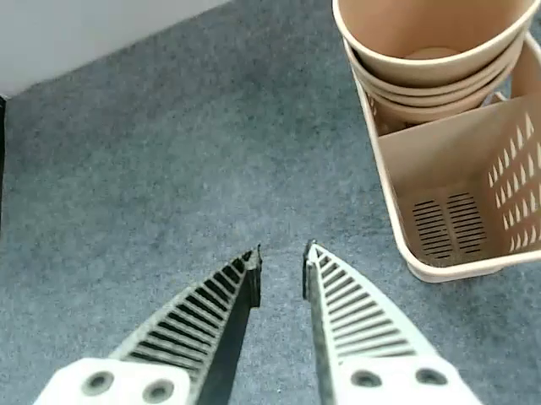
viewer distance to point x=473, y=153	252 millimetres
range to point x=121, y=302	400 millimetres
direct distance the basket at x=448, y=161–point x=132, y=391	249 millimetres
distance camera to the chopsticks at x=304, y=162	no chopsticks in this image
